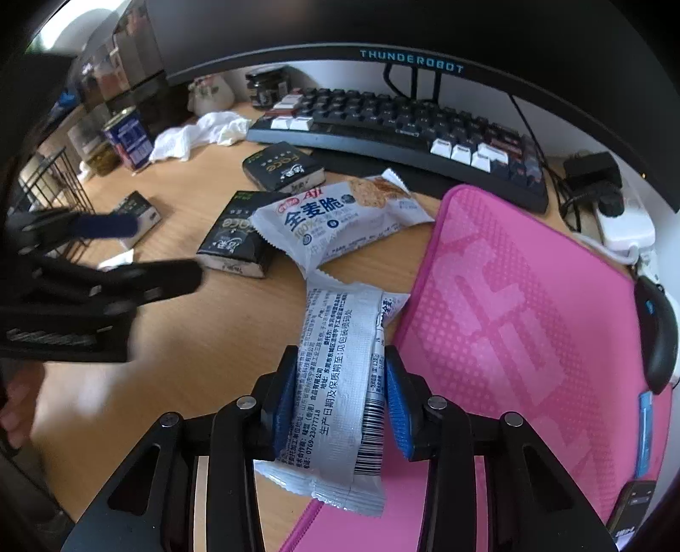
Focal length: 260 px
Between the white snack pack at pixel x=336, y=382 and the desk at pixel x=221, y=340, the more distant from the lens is the desk.
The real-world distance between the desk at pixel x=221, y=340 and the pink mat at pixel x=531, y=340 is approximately 188 millimetres.
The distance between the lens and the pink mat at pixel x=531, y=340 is 126 millimetres.
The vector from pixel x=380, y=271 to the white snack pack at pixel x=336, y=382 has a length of 80 millimetres.
